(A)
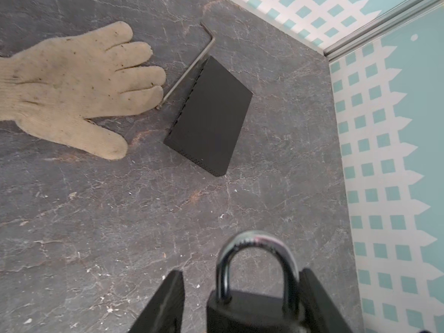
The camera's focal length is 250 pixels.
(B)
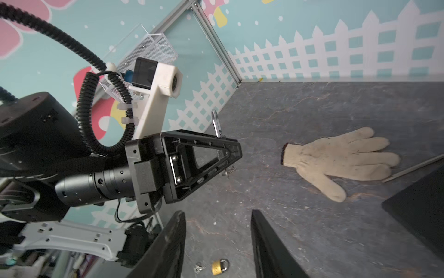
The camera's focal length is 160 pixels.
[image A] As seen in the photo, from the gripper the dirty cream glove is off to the left.
